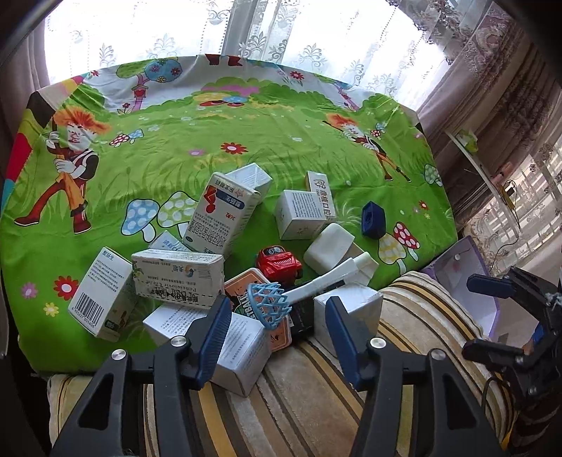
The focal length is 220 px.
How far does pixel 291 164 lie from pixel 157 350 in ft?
0.998

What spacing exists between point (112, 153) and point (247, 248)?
262mm

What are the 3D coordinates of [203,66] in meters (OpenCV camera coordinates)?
(-0.187, -0.448, 0.388)

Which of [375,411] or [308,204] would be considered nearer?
[375,411]

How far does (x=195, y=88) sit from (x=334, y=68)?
493mm

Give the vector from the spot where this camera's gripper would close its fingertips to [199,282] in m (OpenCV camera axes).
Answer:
(-0.051, -0.009, 0.004)

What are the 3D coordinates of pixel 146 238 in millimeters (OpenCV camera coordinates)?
(-134, -5, 194)

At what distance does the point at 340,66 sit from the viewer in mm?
557

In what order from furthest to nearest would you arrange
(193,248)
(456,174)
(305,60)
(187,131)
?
(456,174) → (305,60) → (187,131) → (193,248)

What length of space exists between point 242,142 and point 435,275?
1.234 ft

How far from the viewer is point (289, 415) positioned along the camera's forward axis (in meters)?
0.103

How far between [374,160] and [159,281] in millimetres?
453

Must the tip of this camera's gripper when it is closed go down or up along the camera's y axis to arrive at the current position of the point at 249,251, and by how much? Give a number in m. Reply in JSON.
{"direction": "up", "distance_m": 0.026}

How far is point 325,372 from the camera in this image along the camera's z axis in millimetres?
131

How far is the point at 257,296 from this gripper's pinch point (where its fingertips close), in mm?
12

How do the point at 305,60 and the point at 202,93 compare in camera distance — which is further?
the point at 305,60

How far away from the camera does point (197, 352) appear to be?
0.071 meters

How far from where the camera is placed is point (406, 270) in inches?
10.91

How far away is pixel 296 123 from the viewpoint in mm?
400

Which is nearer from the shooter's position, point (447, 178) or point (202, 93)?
point (202, 93)

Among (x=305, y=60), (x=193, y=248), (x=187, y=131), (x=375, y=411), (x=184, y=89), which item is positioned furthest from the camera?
(x=305, y=60)

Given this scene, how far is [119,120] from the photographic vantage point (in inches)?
11.01

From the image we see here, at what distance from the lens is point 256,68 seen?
0.456 m

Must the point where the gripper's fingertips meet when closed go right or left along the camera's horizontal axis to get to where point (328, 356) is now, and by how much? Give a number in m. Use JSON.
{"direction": "right", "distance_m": 0.039}

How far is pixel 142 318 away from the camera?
16.0cm

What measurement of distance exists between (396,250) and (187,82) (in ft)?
1.883

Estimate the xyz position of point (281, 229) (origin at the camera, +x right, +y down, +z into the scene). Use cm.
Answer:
(0.5, -1.5, 23.4)
